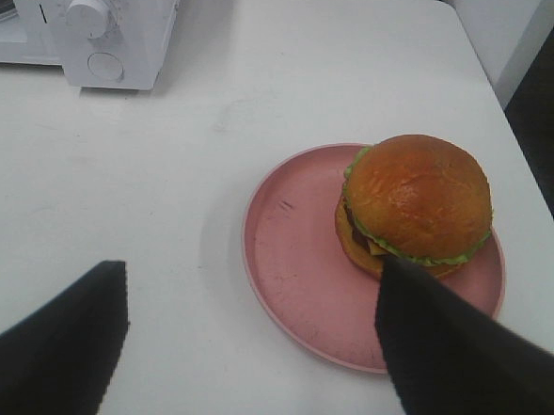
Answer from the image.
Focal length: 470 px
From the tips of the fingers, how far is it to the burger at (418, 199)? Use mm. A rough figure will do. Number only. 228
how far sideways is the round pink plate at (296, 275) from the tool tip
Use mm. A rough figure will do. 41 right
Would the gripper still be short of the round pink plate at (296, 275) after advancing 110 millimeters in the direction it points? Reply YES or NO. YES
